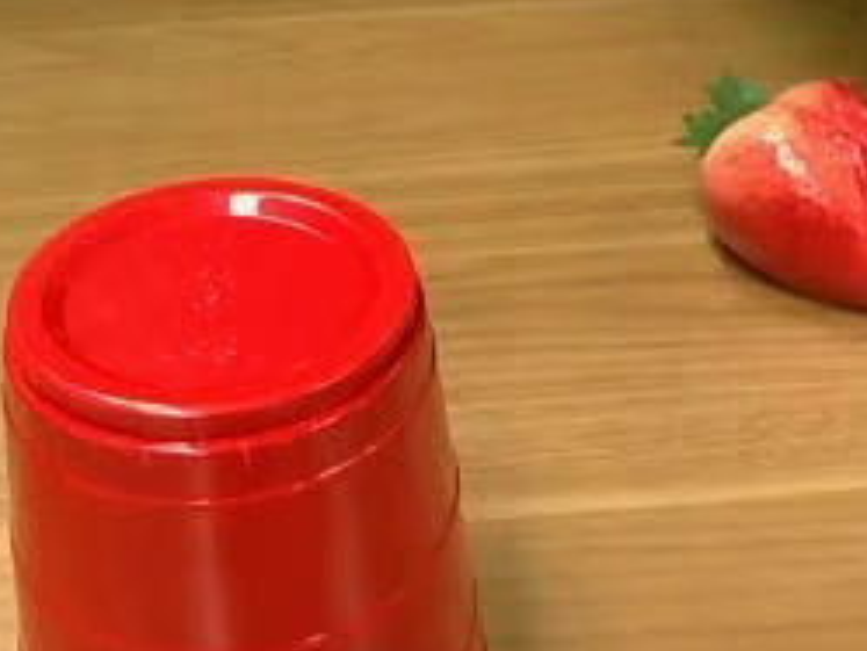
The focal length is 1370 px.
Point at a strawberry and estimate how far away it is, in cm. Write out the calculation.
Pixel: (816, 189)
Edges: (815, 293), (828, 84)
Apparent span = sqrt((828 - 815)^2 + (293 - 84)^2) = 209 px
Physical span: about 5.9 cm
Distance = focal length * physical span / apparent span = 1370 * 5.9 / 209 = 38.7 cm
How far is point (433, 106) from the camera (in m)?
0.493
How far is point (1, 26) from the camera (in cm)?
55.6
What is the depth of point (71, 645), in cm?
19.8
